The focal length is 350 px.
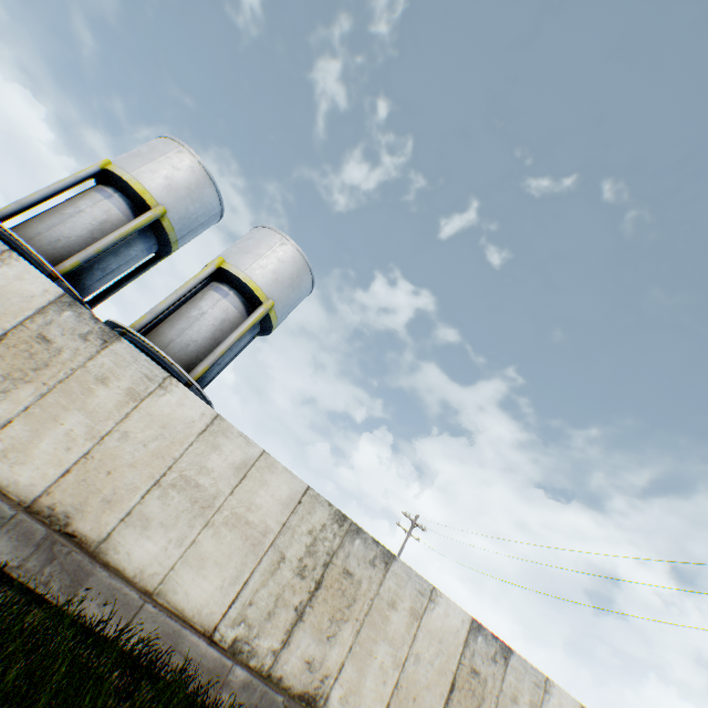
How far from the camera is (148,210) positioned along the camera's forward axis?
14.4m

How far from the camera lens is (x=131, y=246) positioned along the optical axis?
14469 mm

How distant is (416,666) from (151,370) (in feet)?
26.5

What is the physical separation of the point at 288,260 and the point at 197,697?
14101mm

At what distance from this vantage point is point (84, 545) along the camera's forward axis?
18.9ft

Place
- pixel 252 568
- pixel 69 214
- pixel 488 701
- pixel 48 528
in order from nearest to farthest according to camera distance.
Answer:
1. pixel 48 528
2. pixel 252 568
3. pixel 488 701
4. pixel 69 214

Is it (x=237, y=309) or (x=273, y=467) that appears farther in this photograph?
(x=237, y=309)

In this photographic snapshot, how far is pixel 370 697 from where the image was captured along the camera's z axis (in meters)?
6.74

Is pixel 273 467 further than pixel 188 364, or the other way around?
pixel 188 364

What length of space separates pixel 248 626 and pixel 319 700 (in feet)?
6.18

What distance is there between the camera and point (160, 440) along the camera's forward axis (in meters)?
6.67

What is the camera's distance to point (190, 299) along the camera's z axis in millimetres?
14305

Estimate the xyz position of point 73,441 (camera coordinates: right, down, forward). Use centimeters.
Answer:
(-486, 152, 613)

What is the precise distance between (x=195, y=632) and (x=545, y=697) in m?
8.13

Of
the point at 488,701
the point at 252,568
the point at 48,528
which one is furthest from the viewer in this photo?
the point at 488,701

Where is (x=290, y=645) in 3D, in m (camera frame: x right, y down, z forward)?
(-1.17, 5.34, 6.48)

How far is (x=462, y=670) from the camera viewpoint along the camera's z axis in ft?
25.0

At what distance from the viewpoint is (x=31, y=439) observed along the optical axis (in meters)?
5.91

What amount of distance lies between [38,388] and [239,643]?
18.6 feet

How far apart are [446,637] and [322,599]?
10.00 ft

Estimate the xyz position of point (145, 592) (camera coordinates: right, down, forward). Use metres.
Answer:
(-3.47, 3.97, 5.89)

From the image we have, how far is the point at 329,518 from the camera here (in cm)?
747

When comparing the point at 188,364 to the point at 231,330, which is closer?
the point at 188,364
